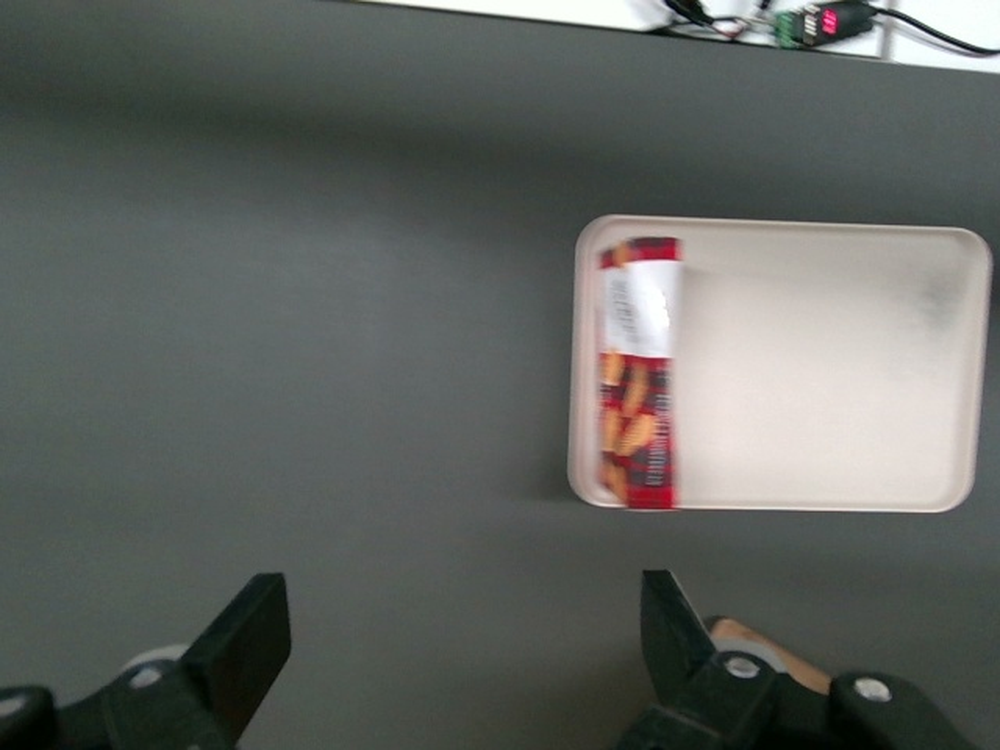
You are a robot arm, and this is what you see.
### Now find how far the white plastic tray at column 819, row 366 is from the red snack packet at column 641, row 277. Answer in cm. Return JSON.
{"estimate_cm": 23.2}

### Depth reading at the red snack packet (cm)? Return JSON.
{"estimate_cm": 45.4}

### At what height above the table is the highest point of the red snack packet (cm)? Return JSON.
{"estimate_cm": 10.8}

